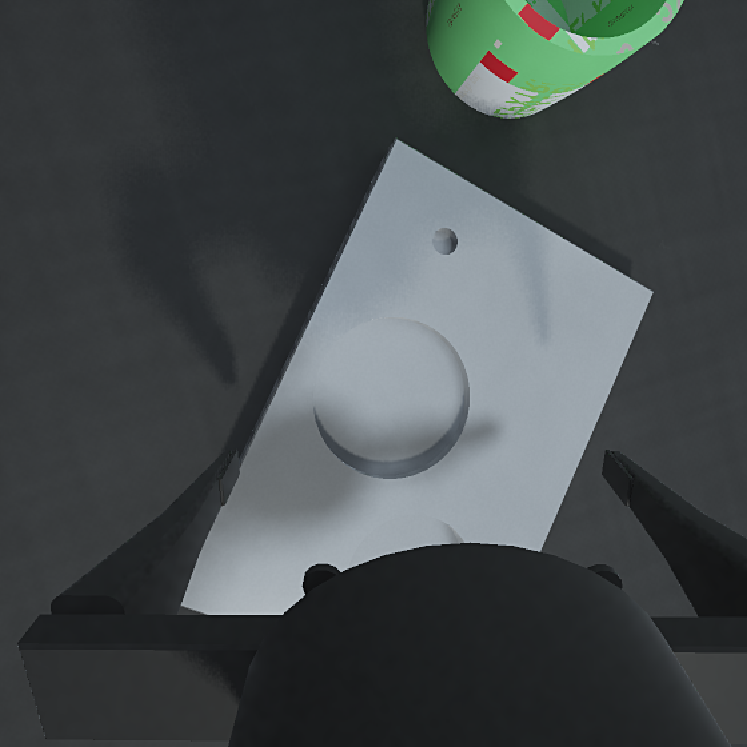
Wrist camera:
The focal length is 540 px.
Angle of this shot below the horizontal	77°
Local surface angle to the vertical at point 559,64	2°
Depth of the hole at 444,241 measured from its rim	0.4 centimeters
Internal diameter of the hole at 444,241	0.8 centimeters
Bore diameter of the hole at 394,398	4.6 centimeters
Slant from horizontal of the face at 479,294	0°
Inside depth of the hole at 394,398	0.4 centimeters
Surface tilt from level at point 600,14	84°
